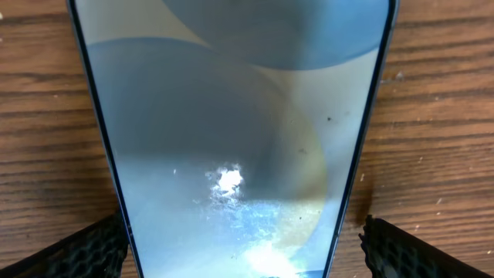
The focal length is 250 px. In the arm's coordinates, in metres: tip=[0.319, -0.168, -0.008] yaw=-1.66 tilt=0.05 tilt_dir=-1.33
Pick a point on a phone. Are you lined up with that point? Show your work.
Phone: at (234, 81)
Spot straight below the gripper: (245, 228)
Offset right in the image: about -0.003 m
Offset up in the image: about 0.056 m
Image right, in the arm's axes = (cos(yaw), sin(yaw)) = (cos(-1.66), sin(-1.66)) = (-0.089, -0.996)
Image up, in the arm's axes = (-sin(yaw), cos(yaw)) = (0.996, -0.089)
Move = offset right * image right + offset up * image up = -0.003 * (-0.089, -0.996) + 0.056 * (0.996, -0.089) = (0.056, -0.002) m
Target = tip + move = (0.319, -0.168) + (0.056, -0.002) = (0.375, -0.170) m
Length of the move = sqrt(0.056^2 + (-0.002)^2) = 0.056 m
Lined up (within 0.02 m)? 0.056 >= 0.02, so no
